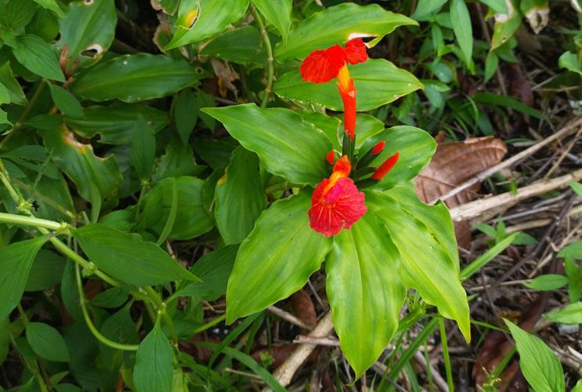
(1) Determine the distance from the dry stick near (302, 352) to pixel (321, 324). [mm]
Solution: 36 mm
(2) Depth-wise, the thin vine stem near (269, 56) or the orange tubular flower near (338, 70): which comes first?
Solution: The orange tubular flower
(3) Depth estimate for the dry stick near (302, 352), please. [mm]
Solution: 783 mm
